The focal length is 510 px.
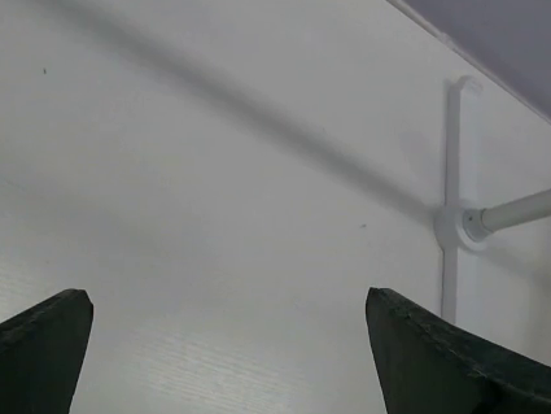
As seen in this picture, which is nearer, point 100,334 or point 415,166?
point 100,334

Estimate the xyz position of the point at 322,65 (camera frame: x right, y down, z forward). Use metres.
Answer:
(0.046, -0.142, 0.526)

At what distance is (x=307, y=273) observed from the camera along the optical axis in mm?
448

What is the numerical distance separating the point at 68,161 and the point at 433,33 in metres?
0.475

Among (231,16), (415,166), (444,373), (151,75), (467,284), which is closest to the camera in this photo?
(444,373)

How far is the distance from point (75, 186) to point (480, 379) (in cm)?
34.0

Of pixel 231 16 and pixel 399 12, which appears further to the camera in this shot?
pixel 399 12

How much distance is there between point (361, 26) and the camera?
573 millimetres

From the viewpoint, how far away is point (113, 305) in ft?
1.167

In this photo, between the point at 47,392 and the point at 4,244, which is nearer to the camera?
the point at 47,392

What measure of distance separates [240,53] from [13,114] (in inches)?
8.25

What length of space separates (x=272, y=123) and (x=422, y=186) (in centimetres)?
18.5

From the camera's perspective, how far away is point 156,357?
36.0 centimetres

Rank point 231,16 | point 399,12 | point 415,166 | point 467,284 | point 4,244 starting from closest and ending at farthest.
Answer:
point 4,244, point 231,16, point 467,284, point 415,166, point 399,12

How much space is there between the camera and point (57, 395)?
0.395 feet

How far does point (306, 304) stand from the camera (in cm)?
43.8

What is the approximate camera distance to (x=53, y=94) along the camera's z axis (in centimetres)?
37.7

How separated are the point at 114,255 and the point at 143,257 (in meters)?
0.021

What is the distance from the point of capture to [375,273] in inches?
19.18

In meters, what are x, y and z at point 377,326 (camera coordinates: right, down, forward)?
(0.029, 0.034, 0.142)

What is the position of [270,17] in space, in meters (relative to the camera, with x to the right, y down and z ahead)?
(-0.006, -0.184, 0.510)

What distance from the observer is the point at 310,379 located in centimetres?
41.9

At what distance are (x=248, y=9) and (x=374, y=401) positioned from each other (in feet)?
1.256
